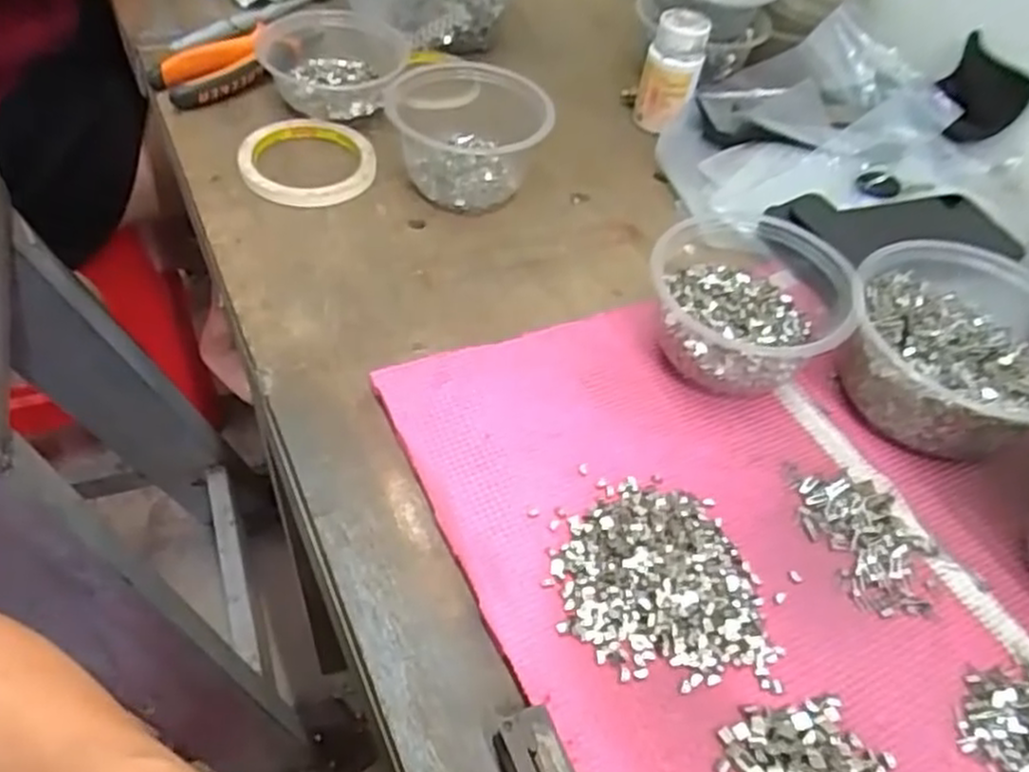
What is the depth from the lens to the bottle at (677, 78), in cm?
61.8
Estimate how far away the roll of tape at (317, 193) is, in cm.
56.4
